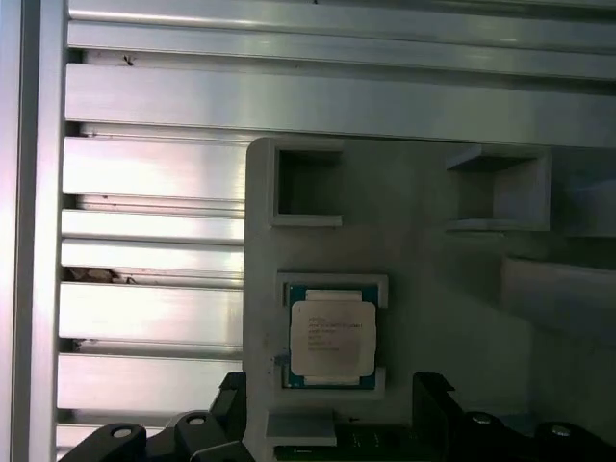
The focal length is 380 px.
Q1. In the real world, how wide is the grey plastic block at 503,182? No need to be exact.
A1. About 5 centimeters.

Q2. I want to know how far the grey plastic block at 503,182 is from the camera. No need to be exact.
A2. About 19 centimeters.

